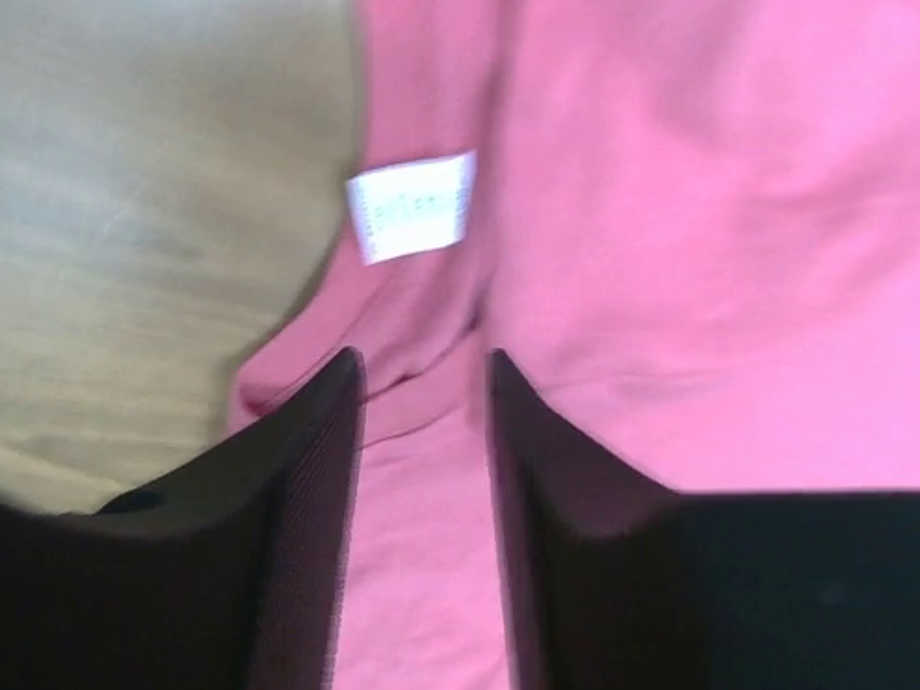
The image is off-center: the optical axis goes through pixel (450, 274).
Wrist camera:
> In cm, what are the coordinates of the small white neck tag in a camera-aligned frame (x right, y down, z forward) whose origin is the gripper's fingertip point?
-0.7, -3.9, 6.0
